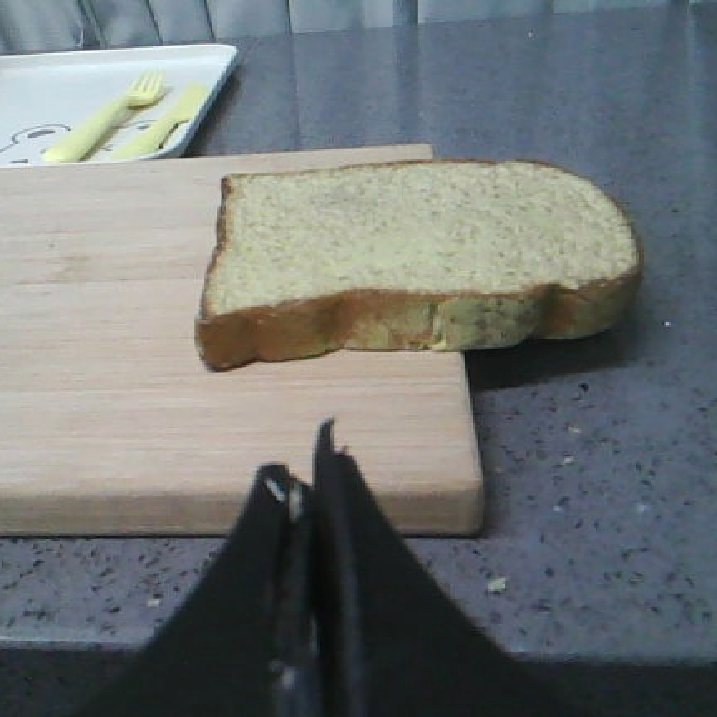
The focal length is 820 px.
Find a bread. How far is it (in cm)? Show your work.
Pixel: (407, 253)
Endpoints: (205, 273), (636, 238)
Apparent size = sqrt((636 - 205)**2 + (273 - 238)**2) = 432 px
Actual size ~ 14.1 cm
Depth = focal length * actual size / apparent size = 820 * 14.1 / 432 = 26.8 cm
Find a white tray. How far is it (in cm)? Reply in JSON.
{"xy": [9, 107], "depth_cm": 57.6}
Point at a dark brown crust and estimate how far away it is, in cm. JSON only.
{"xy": [356, 319], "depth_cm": 24.7}
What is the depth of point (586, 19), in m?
0.683
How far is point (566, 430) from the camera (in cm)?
23.4
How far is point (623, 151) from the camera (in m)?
0.418
